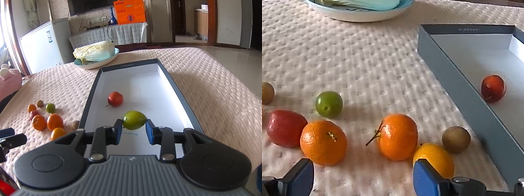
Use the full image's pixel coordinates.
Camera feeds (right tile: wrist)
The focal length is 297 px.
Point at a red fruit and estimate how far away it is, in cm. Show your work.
Location: (285, 127)
Edge pixels: (279, 146), (291, 111)
Apparent span = sqrt((291 - 279)^2 + (146 - 111)^2) = 37 px
Real span ≈ 3.2 cm
Distance = focal length * real span / apparent span = 297 * 3.2 / 37 = 25.7 cm
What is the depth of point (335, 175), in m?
0.235
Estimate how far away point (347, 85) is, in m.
0.342
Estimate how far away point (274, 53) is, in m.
0.391
